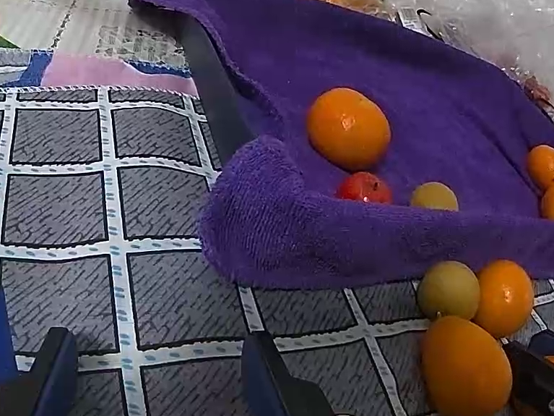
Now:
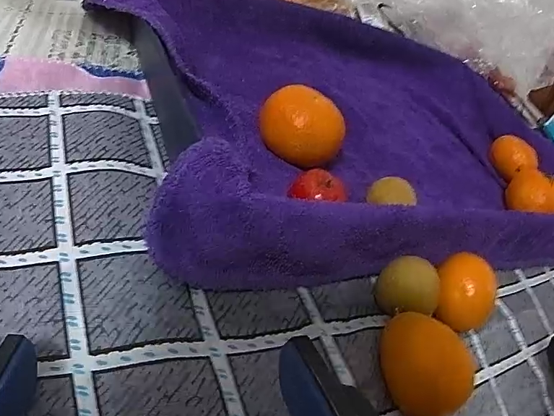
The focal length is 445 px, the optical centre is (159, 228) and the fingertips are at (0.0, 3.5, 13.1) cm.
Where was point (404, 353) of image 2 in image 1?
[444, 356]
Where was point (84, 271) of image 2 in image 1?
[134, 266]
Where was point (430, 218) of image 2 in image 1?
[471, 224]
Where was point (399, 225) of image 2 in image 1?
[442, 229]
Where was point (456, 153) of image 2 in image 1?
[495, 161]
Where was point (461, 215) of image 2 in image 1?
[500, 223]
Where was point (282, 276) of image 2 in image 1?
[330, 276]
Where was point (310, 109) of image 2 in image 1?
[357, 112]
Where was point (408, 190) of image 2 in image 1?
[450, 196]
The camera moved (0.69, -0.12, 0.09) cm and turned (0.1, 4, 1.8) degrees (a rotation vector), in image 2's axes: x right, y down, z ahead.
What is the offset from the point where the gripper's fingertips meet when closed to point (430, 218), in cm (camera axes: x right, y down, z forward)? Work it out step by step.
In image 1: (471, 224)
Lens distortion: too large to triangulate
Depth ~ 14.9 cm
Right of the camera ~ 10.4 cm
Down from the camera ~ -0.4 cm
Offset = (right, down, depth) - fingertips = (10.4, -0.4, 14.9) - (0.0, 3.5, 13.1) = (10.4, -3.9, 1.8) cm
Between the fingers? no
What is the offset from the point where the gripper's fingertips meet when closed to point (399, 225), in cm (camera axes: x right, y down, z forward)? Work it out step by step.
In image 1: (442, 229)
Lens distortion: too large to triangulate
Depth ~ 14.5 cm
Right of the camera ~ 8.7 cm
Down from the camera ~ -0.1 cm
Offset = (right, down, depth) - fingertips = (8.7, -0.1, 14.5) - (0.0, 3.5, 13.1) = (8.7, -3.6, 1.4) cm
Between the fingers? no
